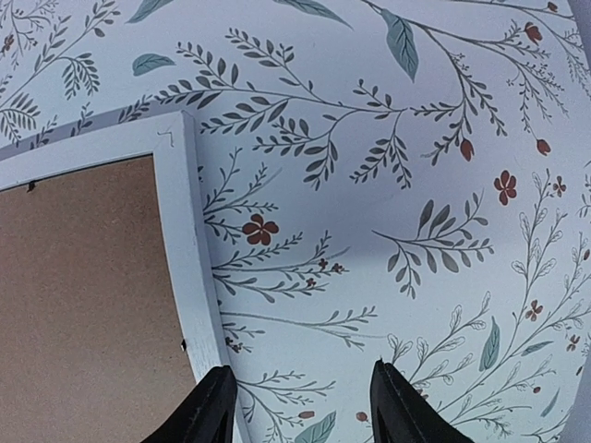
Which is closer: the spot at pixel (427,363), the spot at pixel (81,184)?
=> the spot at pixel (81,184)
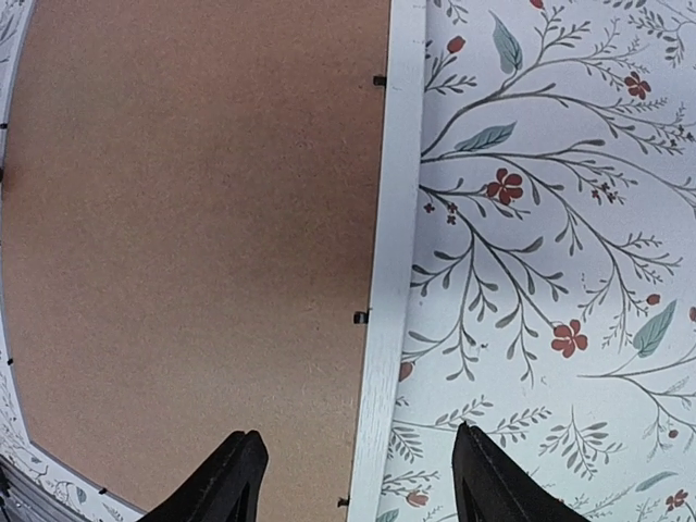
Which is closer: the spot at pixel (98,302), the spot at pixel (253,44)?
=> the spot at pixel (253,44)
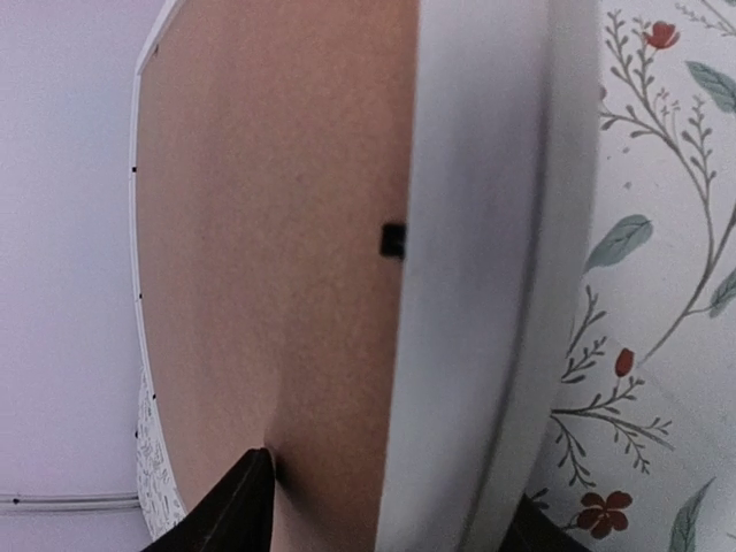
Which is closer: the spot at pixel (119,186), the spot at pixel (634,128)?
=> the spot at pixel (634,128)
